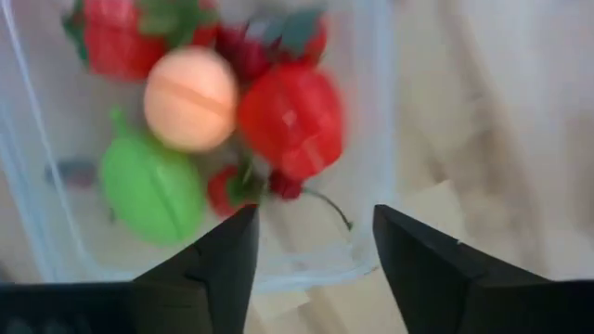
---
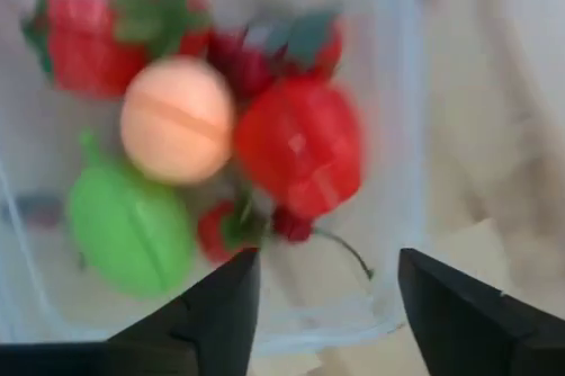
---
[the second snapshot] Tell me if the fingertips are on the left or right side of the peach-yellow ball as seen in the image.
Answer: right
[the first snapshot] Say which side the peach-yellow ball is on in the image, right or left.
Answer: left
